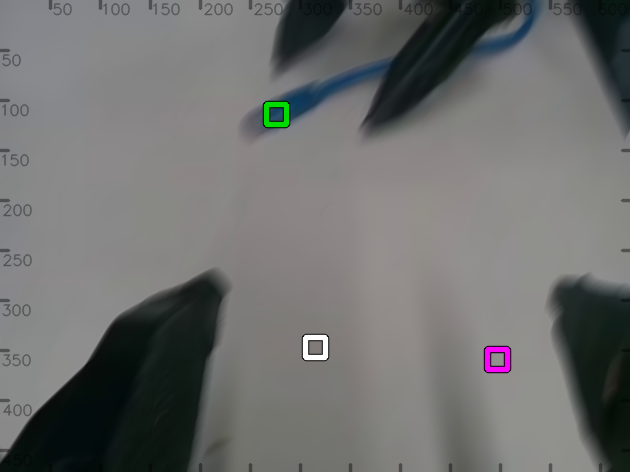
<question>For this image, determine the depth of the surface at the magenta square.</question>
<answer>About 0.174 metres.</answer>
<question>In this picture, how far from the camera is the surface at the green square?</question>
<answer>About 0.259 metres.</answer>
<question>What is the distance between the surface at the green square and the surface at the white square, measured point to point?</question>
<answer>About 0.124 metres.</answer>
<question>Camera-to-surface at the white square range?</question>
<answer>About 0.185 metres.</answer>
